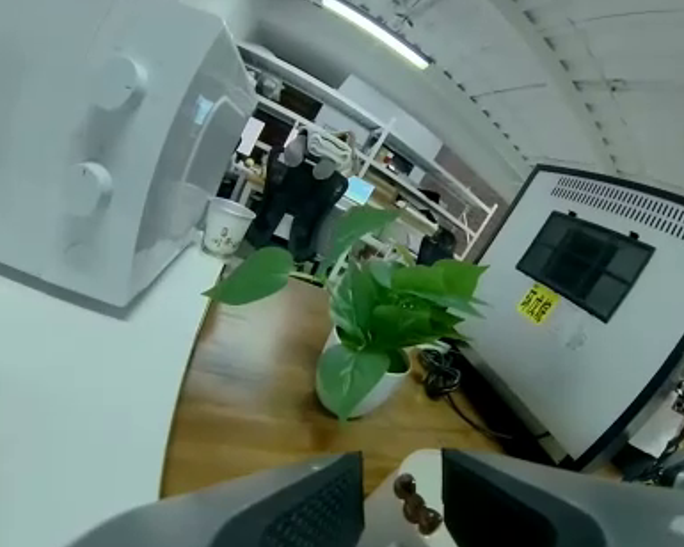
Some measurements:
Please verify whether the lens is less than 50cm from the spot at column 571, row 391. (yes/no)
yes
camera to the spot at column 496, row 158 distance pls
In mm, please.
3585mm
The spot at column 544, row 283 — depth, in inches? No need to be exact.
15in
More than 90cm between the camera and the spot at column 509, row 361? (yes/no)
no
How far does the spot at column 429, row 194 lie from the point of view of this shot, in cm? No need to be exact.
334cm
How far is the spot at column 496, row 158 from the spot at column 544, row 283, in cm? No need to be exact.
415cm
